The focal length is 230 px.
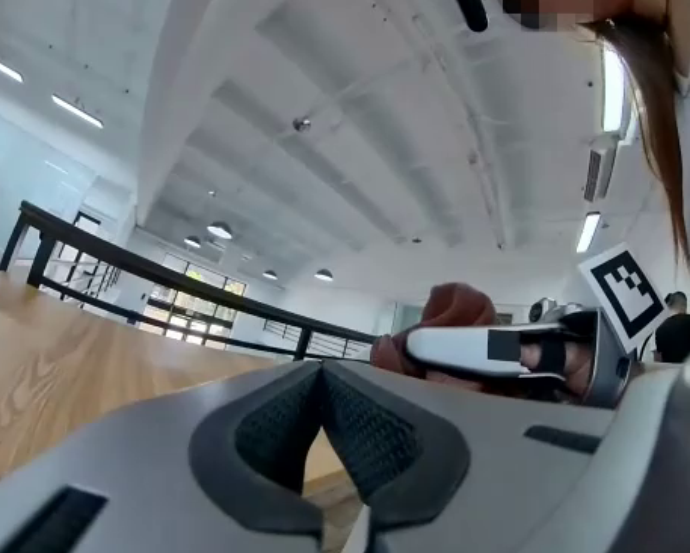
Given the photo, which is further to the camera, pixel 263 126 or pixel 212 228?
pixel 212 228

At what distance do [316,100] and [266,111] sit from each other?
0.941 metres

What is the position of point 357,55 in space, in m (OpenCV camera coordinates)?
(0.203, -2.463, 1.889)

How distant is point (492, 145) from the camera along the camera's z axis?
8.595ft

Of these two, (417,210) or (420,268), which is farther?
(420,268)

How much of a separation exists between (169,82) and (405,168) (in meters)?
3.500

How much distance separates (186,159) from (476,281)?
26.034ft

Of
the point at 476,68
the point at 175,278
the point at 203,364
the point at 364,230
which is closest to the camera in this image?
the point at 203,364

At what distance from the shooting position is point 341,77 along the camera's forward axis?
2.220 meters

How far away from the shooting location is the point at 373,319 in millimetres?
7144

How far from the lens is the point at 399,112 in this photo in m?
2.568

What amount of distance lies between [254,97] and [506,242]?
6.003m

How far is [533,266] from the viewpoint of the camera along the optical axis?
199.48 inches

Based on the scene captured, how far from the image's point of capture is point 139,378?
1.255 feet

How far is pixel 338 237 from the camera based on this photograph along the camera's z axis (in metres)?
6.639

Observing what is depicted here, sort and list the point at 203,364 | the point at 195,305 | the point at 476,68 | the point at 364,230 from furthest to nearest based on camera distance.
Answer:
the point at 195,305, the point at 364,230, the point at 476,68, the point at 203,364

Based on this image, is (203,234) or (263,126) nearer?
(263,126)

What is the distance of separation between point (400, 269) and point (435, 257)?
1046mm

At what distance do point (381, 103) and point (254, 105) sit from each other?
2023 mm

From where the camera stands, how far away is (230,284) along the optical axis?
7845mm

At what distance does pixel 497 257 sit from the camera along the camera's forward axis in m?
5.482

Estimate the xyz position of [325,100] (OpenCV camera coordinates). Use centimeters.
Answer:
(-22.4, -241.0, 259.3)

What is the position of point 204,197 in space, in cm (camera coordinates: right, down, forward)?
(-408.3, -226.7, 565.7)
